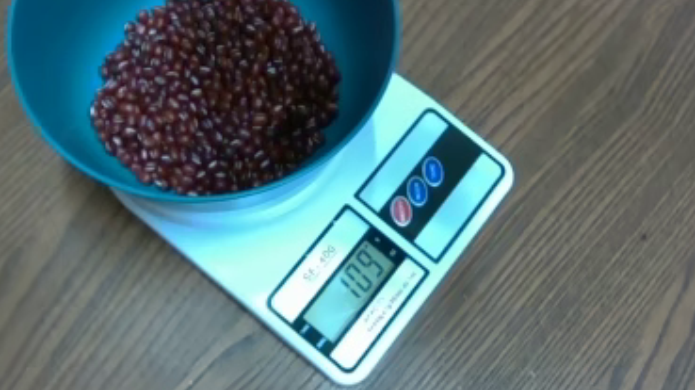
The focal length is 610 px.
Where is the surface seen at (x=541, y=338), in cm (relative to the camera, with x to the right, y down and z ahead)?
(10.1, 7.6, 32.9)

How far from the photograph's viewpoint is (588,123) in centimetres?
37.5

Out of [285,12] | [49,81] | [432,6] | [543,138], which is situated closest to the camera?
[49,81]

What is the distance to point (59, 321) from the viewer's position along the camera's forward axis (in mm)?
307

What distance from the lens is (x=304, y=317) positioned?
0.301 metres

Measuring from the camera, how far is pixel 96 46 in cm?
30.6

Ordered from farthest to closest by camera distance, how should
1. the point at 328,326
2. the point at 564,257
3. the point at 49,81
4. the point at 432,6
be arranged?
the point at 432,6, the point at 564,257, the point at 328,326, the point at 49,81

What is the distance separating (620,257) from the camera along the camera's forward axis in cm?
34.8

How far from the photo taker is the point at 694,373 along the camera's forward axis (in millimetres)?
330

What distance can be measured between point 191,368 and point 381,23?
0.193 meters

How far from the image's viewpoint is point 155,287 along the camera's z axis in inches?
12.51

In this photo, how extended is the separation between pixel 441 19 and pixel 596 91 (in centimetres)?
10.1

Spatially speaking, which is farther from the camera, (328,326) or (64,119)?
(328,326)

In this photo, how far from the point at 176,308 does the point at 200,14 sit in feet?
0.507

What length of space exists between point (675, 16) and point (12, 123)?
40.9 centimetres

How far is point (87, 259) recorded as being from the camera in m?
0.320

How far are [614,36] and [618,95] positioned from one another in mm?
40

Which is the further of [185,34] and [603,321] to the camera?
[603,321]

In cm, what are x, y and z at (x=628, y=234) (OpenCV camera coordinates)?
(15.4, 2.2, 35.3)

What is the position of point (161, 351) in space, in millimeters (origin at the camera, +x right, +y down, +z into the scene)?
(-97, 81, 307)

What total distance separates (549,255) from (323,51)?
0.164 m

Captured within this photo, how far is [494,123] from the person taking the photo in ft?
1.211
